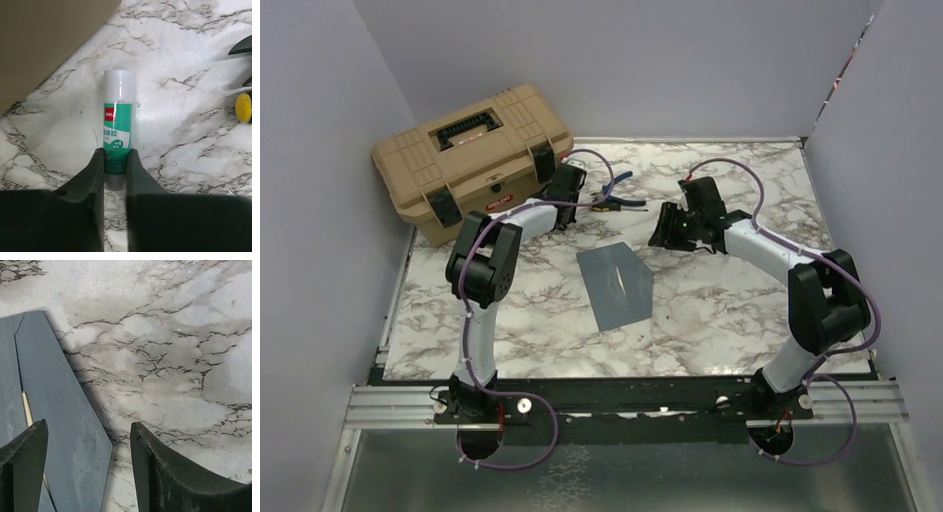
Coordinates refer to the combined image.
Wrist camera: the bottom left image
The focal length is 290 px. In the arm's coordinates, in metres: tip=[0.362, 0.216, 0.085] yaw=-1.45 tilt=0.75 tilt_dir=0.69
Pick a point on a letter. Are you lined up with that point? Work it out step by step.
Letter: pixel (28, 410)
Spot straight below the gripper: (135, 396)
Gap right in the image ≈ -0.100 m
Gap up in the image ≈ -0.023 m
Image right, in the arm's axes = (cos(yaw), sin(yaw)) = (cos(-1.45), sin(-1.45)) = (0.121, -0.993)
Image up, in the arm's axes = (-sin(yaw), cos(yaw)) = (0.993, 0.121)
Move = gap right × image right + gap up × image up = -0.100 × (0.121, -0.993) + (-0.023) × (0.993, 0.121) = (-0.035, 0.097) m
Target = tip + move = (0.362, 0.216) + (-0.035, 0.097) = (0.327, 0.313) m
Length of the move = √((-0.035)² + 0.097²) = 0.103 m
Lined up (within 0.02 m)? 0.103 ≥ 0.02, so no
